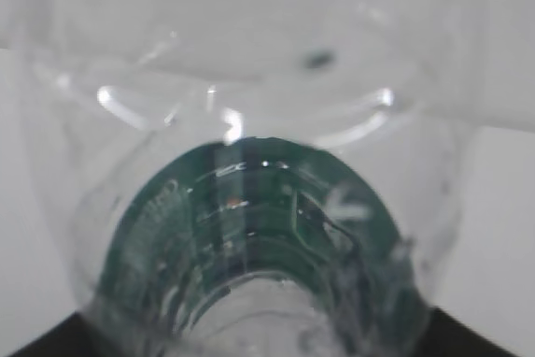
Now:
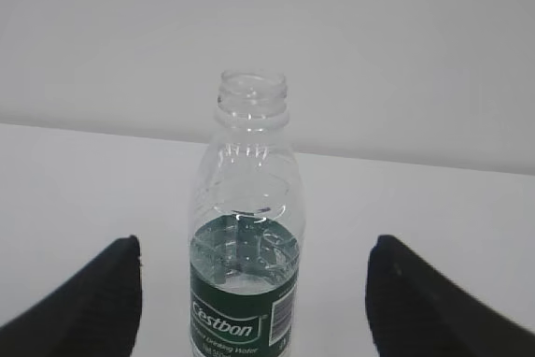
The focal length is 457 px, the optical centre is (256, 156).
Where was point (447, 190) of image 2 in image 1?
[499, 154]
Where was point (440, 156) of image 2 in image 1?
[487, 113]
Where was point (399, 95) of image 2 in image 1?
[448, 35]
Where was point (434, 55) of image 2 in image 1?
out of view
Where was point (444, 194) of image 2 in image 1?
[497, 160]
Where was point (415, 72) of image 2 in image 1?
[472, 5]
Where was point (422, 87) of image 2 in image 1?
[479, 25]
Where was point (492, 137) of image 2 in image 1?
out of view
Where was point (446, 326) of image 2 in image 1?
on the gripper
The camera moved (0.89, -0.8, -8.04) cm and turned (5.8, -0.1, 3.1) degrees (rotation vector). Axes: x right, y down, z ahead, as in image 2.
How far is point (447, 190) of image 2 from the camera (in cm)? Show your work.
Same point in image 1: (499, 154)
Lens distortion: small
Corrected for the turn = (499, 154) rotated by (-5.8, 0.1, -3.1) degrees = (502, 187)
Parallax in x = 502 - 447 = 55 px
Pixels from centre = 502 - 256 = 246 px
Depth = (focal length × move right - pixels from centre × move ahead) / parallax = (457 × 0.89 - 246 × (-8.04)) / 55 = (406.73 - (-1977.84)) / 55 = 2384.57 / 55 = 43.4 cm
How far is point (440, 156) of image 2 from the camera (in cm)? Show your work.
Same point in image 1: (487, 113)
Lens distortion: small
Corrected for the turn = (487, 113) rotated by (-5.8, 0.1, -3.1) degrees = (485, 147)
Parallax in x = 485 - 440 = 45 px
Pixels from centre = 485 - 256 = 229 px
Depth = (focal length × move right - pixels from centre × move ahead) / parallax = (457 × 0.89 - 229 × (-8.04)) / 45 = (406.73 - (-1841.16)) / 45 = 2247.89 / 45 = 50.0 cm
